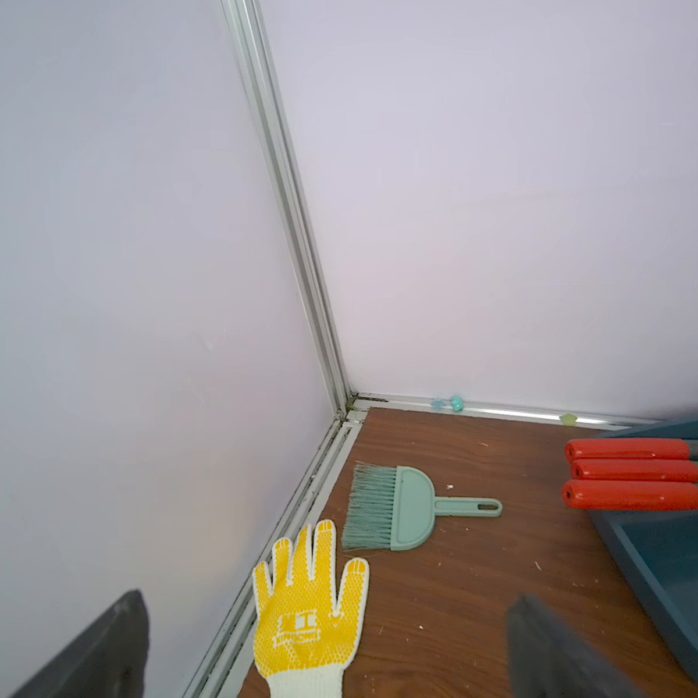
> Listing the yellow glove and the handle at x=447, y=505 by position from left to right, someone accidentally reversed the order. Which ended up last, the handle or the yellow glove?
the yellow glove
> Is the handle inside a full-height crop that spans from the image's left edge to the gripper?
no
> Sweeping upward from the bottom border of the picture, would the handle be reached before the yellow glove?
no
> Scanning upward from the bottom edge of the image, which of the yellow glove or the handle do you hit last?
the handle
